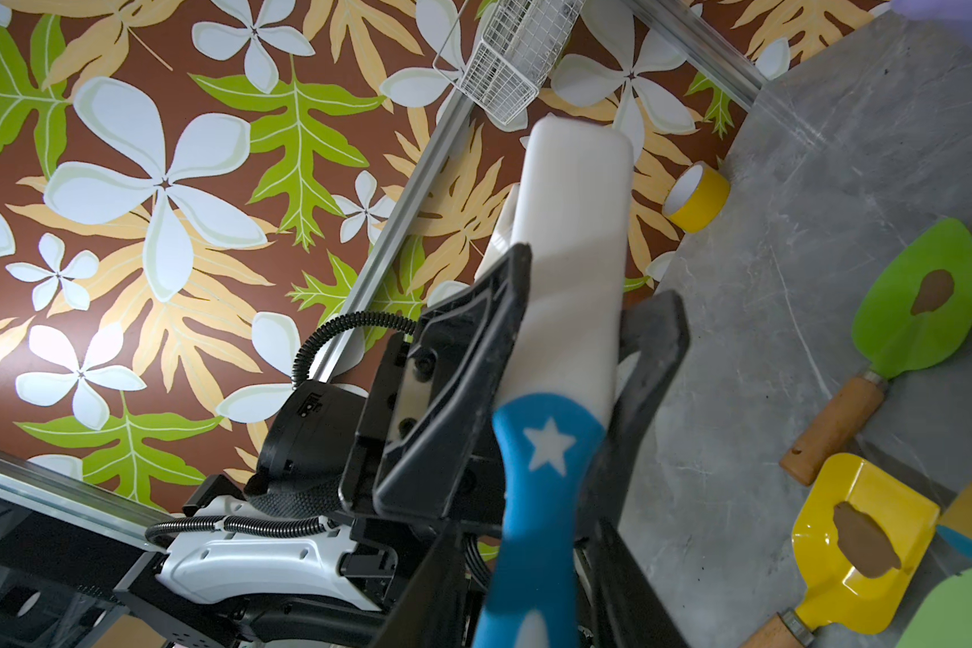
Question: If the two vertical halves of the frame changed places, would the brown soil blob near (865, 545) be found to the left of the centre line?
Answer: yes

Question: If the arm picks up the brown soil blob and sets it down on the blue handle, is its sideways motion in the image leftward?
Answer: yes

